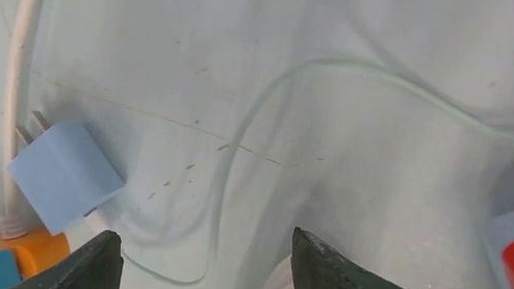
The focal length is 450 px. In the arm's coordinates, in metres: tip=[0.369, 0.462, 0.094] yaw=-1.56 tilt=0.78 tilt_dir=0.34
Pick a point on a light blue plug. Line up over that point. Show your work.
Light blue plug: at (67, 178)
Spot straight below the gripper: (251, 200)
Offset right in the picture ~ -0.081 m
Offset up in the picture ~ 0.011 m
Picture right, in the arm's axes = (cos(yaw), sin(yaw)) = (cos(-1.56), sin(-1.56)) = (0.011, -1.000)
Picture up, in the arm's axes = (-sin(yaw), cos(yaw)) = (1.000, 0.011)
Move = offset right * picture right + offset up * picture up = -0.081 * (0.011, -1.000) + 0.011 * (1.000, 0.011) = (0.010, 0.081) m
New position = tip + move = (0.369, 0.462) + (0.010, 0.081) = (0.379, 0.543) m
Distance to move = sqrt(0.010**2 + 0.081**2) = 0.082 m
Lined up before the move (within 0.02 m)? 0.082 >= 0.02, so no
